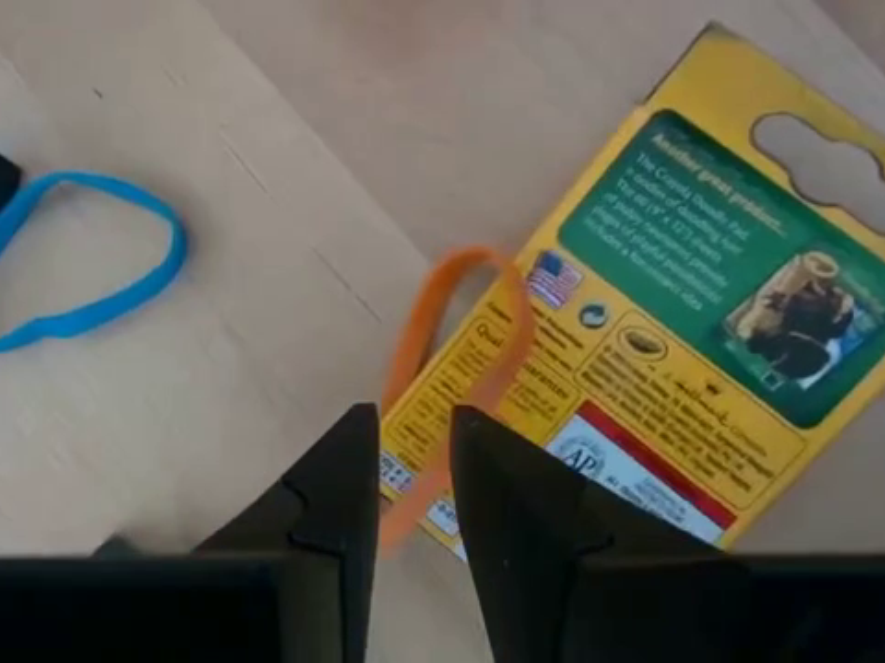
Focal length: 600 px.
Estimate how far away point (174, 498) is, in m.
0.153
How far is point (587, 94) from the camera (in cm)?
13.0
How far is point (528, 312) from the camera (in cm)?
12.4
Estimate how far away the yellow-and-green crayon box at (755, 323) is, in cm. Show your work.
Real size ≈ 7.1 cm
Edge pixels: (575, 182), (862, 408)
Size in the image = sqrt((862 - 575)^2 + (408 - 182)^2) = 365 px
Depth = focal length * real size / size in the image = 600 * 7.1 / 365 = 11.7 cm
